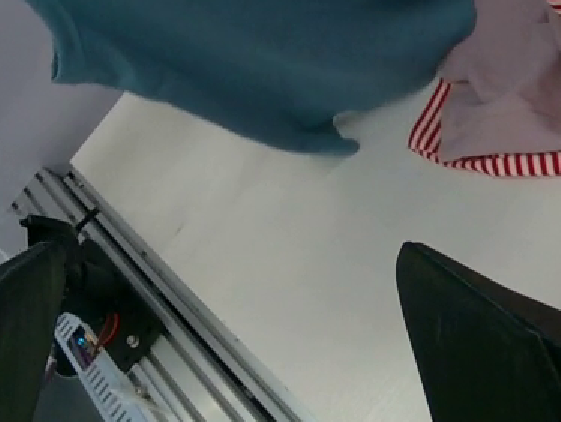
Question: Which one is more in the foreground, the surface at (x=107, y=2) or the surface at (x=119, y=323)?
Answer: The surface at (x=107, y=2)

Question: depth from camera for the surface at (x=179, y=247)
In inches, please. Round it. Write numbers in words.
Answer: Twenty-eight inches

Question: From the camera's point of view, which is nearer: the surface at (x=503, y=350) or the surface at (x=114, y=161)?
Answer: The surface at (x=503, y=350)

